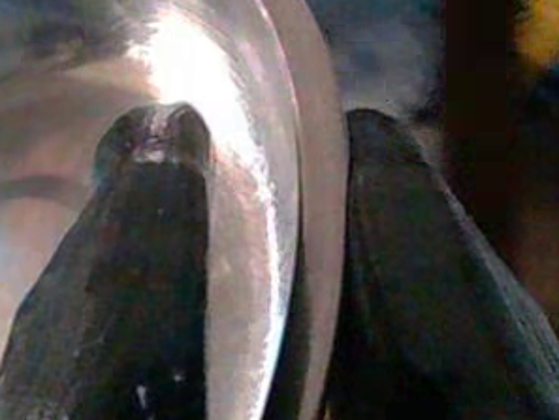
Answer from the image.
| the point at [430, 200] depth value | 7.4cm |
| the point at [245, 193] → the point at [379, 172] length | 4.4cm |
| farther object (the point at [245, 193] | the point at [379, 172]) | the point at [245, 193] |
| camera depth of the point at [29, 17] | 15.9cm |
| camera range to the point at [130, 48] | 15.2cm |
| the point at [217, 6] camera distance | 12.3cm |
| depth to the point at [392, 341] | 6.5cm |
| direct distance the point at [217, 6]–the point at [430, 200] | 6.3cm |
